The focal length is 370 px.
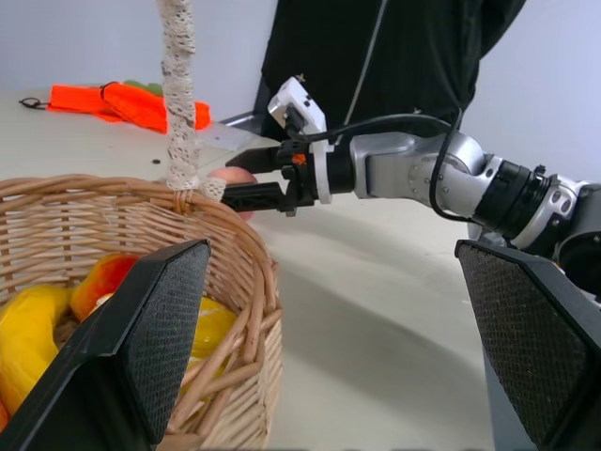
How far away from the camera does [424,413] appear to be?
10.12 inches

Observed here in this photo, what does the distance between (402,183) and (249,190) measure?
0.446 ft

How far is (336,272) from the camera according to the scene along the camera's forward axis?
0.378m

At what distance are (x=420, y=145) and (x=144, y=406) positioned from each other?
12.06 inches

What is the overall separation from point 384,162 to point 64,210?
0.812 feet

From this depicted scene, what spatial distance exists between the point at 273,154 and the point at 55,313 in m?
0.227

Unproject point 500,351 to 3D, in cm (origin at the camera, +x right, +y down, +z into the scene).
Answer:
(4.4, 2.8, 8.1)

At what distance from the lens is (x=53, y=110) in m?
0.609

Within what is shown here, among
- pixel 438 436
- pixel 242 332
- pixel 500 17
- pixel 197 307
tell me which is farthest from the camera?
pixel 500 17

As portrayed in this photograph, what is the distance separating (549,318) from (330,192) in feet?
0.954

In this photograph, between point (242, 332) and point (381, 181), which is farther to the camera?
point (381, 181)

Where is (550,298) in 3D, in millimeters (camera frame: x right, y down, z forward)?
(45, 13, 66)

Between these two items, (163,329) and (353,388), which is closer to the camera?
(163,329)

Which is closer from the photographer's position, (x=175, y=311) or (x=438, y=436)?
(x=175, y=311)

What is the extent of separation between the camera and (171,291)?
75 mm

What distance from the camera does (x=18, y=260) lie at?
0.233 meters

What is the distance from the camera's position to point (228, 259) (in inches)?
9.28

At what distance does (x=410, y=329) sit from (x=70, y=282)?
273 mm

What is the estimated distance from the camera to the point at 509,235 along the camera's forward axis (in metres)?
0.301

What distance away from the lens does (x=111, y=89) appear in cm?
60.7

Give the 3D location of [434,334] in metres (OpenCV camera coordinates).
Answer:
(0.119, 0.097, 0.329)

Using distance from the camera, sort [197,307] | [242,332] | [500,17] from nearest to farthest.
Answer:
1. [197,307]
2. [242,332]
3. [500,17]

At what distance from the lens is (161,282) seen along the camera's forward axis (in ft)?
0.232
